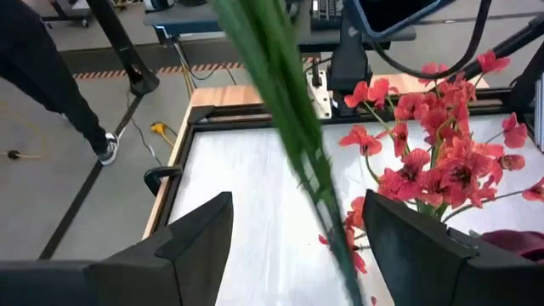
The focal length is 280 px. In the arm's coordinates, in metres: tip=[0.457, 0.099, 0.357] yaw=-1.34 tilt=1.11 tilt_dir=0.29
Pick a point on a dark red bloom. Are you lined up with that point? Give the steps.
Dark red bloom: at (491, 64)
Where the gripper would land if it went straight down: below the picture
Gap right in the picture ≈ 0.198 m
Gap up in the picture ≈ 0.190 m
Picture right, in the arm's axes = (cos(yaw), sin(yaw)) = (cos(-1.34), sin(-1.34)) = (0.229, -0.973)
Picture up, in the arm's axes = (-sin(yaw), cos(yaw)) = (0.973, 0.229)
Move = gap right * picture right + gap up * picture up = 0.198 * (0.229, -0.973) + 0.190 * (0.973, 0.229) = (0.230, -0.149) m
Target = tip + move = (0.457, 0.099) + (0.230, -0.149) = (0.687, -0.050) m
Length of the move = sqrt(0.230^2 + (-0.149)^2) = 0.274 m
Lined up (within 0.02 m)? 0.274 >= 0.02, so no
